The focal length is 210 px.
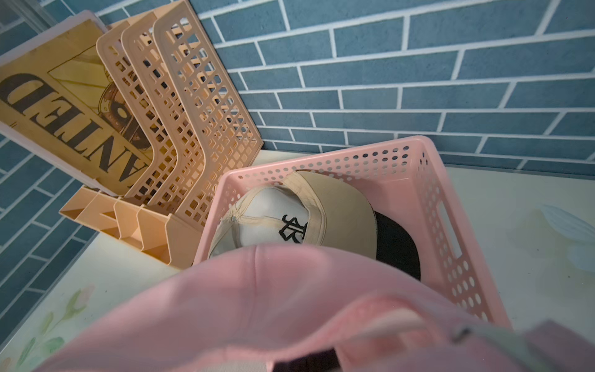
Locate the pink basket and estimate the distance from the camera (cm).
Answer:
(434, 192), 29.1 cm

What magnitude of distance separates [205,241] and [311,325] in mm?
243

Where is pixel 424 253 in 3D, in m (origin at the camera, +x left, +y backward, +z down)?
(-0.176, -0.296, 0.080)

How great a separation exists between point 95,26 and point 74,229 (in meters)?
0.458

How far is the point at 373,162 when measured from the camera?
34.4cm

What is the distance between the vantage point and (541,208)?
0.953 feet

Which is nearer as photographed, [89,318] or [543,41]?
[543,41]

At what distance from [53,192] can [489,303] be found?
0.825 metres

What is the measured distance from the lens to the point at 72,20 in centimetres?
34.5

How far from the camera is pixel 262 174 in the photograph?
0.379 meters

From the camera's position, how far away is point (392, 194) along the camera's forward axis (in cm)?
35.4

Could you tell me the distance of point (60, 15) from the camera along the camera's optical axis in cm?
44.4

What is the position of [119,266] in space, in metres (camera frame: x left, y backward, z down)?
(0.395, -0.455, 0.150)

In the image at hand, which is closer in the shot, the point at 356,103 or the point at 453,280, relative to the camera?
the point at 453,280

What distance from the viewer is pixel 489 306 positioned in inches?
7.21

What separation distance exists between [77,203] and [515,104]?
81.4 cm

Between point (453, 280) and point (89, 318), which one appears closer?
point (453, 280)

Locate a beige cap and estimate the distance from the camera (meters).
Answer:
[289, 219], 0.285 meters

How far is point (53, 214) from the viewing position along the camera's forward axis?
1.652ft
